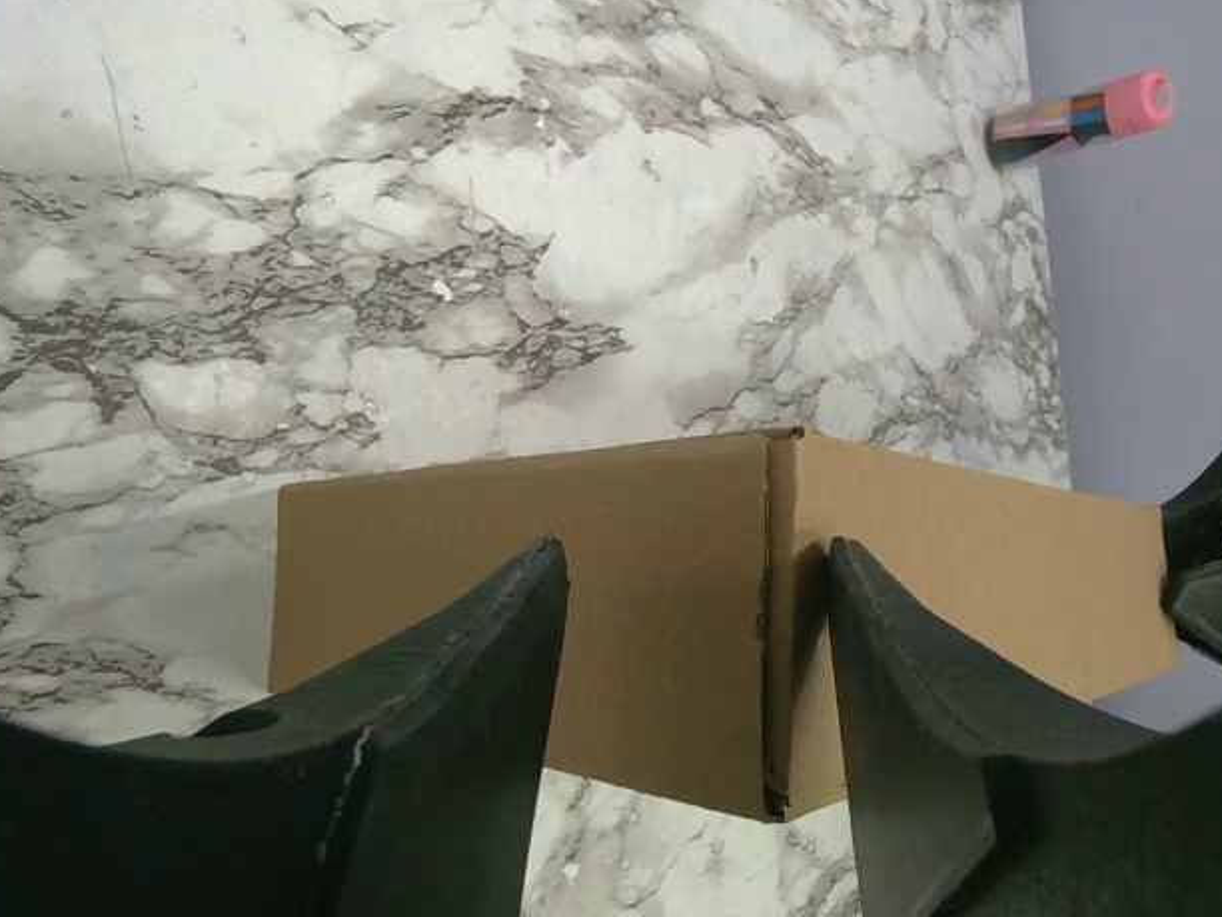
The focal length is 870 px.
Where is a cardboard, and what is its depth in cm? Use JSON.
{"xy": [691, 522], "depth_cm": 15.6}
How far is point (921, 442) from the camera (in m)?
0.576
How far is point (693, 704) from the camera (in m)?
0.150
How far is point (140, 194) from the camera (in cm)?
23.1
